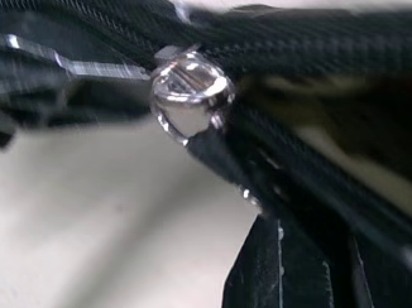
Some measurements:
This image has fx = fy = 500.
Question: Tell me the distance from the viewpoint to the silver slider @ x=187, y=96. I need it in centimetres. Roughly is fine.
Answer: Roughly 6 cm.

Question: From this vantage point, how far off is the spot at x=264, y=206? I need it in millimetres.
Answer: Roughly 65 mm.

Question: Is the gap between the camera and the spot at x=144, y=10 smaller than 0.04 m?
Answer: Nope.

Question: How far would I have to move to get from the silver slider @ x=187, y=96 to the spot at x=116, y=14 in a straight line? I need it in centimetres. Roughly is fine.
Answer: Roughly 2 cm.

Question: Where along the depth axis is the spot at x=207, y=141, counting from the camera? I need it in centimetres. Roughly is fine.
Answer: Roughly 7 cm.

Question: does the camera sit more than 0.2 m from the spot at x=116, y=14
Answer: Nope.

